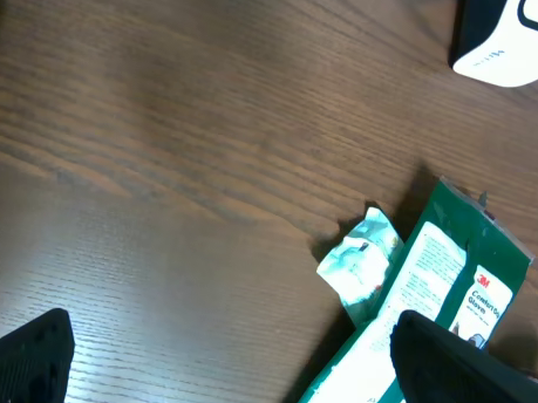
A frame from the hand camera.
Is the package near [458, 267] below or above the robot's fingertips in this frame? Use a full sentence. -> The package near [458, 267] appears above the robot's fingertips in the frame.
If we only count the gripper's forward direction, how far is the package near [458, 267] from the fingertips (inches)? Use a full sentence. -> Moving straight along its axis, the tool tip reaches the level of the package near [458, 267] after 7.7 in.
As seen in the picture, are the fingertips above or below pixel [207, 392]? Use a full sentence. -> In the picture, the fingertips are above pixel [207, 392].
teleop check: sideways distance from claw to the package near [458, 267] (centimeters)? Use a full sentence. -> Lining my fingers up with the package near [458, 267] takes a sideways move of 20.0 cm right.
